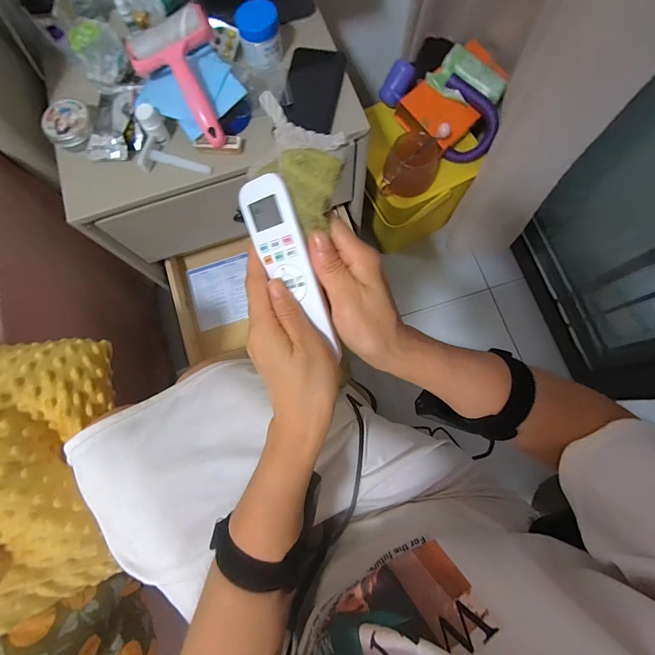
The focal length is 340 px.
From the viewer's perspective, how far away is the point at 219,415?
1.242 ft

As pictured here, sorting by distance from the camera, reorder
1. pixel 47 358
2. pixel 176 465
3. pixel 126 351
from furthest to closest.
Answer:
pixel 126 351 → pixel 47 358 → pixel 176 465

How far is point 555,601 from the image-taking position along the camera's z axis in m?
0.196

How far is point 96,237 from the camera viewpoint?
1.692ft

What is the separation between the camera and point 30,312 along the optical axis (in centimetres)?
50.7

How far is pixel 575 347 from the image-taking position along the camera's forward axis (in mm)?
779

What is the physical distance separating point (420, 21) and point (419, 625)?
942 mm

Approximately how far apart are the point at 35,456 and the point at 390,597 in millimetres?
383

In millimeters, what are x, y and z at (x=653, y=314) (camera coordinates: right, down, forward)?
(651, -27, 678)

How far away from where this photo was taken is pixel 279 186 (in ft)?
0.748

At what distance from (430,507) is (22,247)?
67.4 centimetres

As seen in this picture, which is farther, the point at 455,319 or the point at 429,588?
the point at 455,319

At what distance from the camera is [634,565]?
0.644 feet

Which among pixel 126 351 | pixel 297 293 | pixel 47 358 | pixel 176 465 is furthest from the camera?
pixel 126 351

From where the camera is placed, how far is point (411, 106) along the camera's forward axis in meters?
0.638

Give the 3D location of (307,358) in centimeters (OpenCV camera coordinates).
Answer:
(-1.4, 2.1, 23.3)

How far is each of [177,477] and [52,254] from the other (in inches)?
19.46

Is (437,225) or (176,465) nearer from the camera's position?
(176,465)

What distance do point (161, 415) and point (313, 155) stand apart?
30.5 cm

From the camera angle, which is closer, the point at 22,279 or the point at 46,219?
the point at 22,279

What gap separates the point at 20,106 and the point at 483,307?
956 mm

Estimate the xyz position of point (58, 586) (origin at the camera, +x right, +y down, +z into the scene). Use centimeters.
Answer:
(-29.2, 28.1, 36.9)

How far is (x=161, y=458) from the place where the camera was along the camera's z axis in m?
0.339
